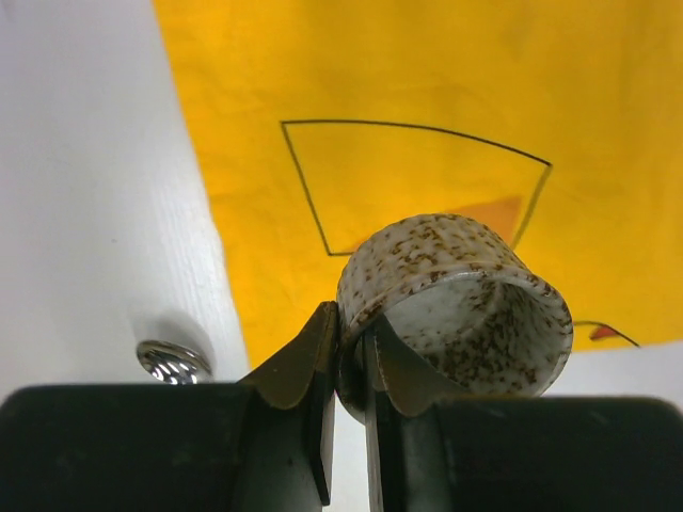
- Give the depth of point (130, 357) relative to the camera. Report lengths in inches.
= 12.5
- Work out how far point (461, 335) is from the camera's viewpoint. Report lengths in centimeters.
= 16.7
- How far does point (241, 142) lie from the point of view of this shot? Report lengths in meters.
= 0.259
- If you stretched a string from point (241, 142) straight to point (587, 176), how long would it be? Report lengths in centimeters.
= 22.1
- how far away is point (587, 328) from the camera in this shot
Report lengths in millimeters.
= 305
